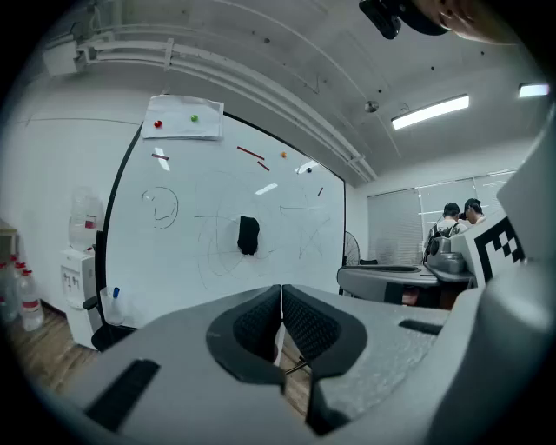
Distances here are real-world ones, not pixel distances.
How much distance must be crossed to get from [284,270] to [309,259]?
16.5cm

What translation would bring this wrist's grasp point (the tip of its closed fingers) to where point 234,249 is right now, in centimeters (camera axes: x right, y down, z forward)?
(-17.0, 4.6, 34.6)

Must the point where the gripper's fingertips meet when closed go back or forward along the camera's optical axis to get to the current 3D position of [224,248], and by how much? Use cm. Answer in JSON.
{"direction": "forward", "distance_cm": 32.8}

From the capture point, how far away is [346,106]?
67.55 inches

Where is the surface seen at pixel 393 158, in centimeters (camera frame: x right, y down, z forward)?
(256.4, -140.6, 219.7)

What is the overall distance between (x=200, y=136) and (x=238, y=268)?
0.514 metres

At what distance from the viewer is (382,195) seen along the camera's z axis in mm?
2412

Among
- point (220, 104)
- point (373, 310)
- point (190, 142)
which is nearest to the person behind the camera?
point (373, 310)

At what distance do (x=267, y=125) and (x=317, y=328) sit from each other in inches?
81.66

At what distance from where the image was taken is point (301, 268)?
62.2 cm

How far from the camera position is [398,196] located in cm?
214.8

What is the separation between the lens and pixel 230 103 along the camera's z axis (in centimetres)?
129.7

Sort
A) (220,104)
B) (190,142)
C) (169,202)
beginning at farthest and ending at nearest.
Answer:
(220,104)
(190,142)
(169,202)

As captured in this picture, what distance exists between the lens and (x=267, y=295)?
8.9cm

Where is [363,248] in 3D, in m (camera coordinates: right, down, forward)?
(1.866, 0.587, 2.571)

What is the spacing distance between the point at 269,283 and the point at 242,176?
0.454 meters

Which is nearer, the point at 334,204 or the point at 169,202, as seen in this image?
the point at 169,202

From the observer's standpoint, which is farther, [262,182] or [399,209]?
[399,209]

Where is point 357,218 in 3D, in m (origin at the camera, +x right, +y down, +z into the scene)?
(1.836, -0.070, 2.798)

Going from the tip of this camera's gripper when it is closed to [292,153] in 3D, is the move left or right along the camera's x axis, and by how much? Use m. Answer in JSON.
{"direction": "right", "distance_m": 0.065}

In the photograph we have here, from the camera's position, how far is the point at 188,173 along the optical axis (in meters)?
0.383

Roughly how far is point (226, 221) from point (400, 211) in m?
3.141

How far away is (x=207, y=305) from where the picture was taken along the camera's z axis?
0.069 metres

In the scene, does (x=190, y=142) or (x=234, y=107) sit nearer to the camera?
(x=190, y=142)

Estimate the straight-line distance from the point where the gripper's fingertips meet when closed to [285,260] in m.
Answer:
0.480

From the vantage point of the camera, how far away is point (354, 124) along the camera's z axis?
79.53 inches

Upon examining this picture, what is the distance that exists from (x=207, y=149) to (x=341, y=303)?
1.865ft
